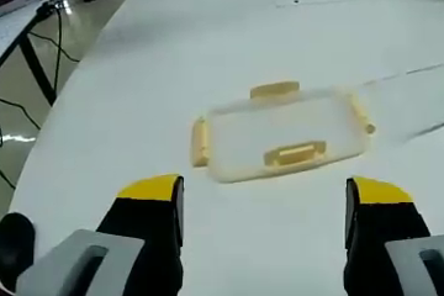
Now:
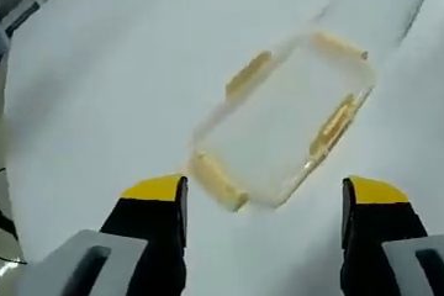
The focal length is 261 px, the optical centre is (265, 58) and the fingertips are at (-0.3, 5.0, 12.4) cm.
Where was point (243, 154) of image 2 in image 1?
[229, 137]
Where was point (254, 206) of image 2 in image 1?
[207, 172]
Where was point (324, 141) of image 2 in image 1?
[280, 161]
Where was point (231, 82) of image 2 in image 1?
[256, 88]
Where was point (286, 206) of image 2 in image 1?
[230, 187]
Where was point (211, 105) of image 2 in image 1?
[235, 98]
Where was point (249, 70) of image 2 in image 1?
[275, 89]
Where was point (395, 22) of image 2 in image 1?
[424, 120]
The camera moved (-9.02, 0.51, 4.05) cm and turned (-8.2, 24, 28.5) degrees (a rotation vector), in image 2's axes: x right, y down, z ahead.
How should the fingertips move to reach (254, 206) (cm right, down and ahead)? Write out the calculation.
Match in image 1: (207, 172)
Lens distortion: noticeable, but triangulation still works here
Without the rotation = (207, 172) rotated by (8.2, -24, -28.5) degrees = (150, 186)
Parallax in x = 150 − 254 = -104 px
Pixels from centre = 150 − 265 = -115 px
Depth = (focal length × move right − pixels from centre × move ahead) ÷ parallax = (261 × (-9.02) − (-115) × 4.05) ÷ (-104) = (-2354.22 − (-465.75)) ÷ (-104) = -1888.47 ÷ (-104) = 18.2 cm
Right of the camera ≈ -0.9 cm
Down from the camera ≈ 11.7 cm
From the fingertips = (right, down, depth) − fingertips = (-0.9, 11.7, 18.2) − (-0.3, 5.0, 12.4) = (-0.6, 6.7, 5.8) cm
Is that point where the fingertips would close? no
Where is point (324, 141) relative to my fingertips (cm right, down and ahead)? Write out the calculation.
Match in image 1: (280, 161)
Lens distortion: small
Without the rotation = (280, 161) rotated by (8.2, -24, -28.5) degrees = (212, 131)
Parallax in x = 212 − 324 = -112 px
Pixels from centre = 212 − 265 = -53 px
Depth = (focal length × move right − pixels from centre × move ahead) ÷ parallax = (261 × (-9.02) − (-53) × 4.05) ÷ (-112) = (-2354.22 − (-214.65)) ÷ (-112) = -2139.57 ÷ (-112) = 19.1 cm
Right of the camera ≈ 4.6 cm
Down from the camera ≈ 6.4 cm
From the fingertips = (right, down, depth) − fingertips = (4.6, 6.4, 19.1) − (-0.3, 5.0, 12.4) = (4.9, 1.4, 6.7) cm
Is that point where the fingertips would close? no
